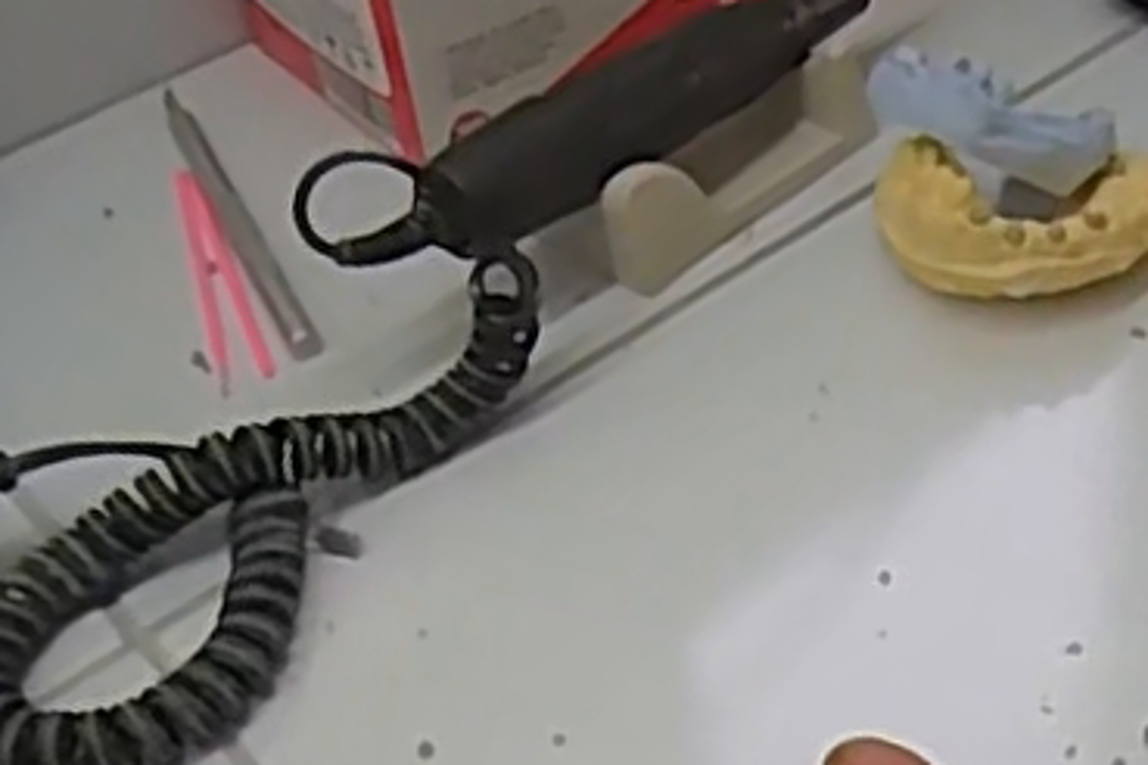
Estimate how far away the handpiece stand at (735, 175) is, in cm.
47.1
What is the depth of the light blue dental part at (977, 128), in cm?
44.2
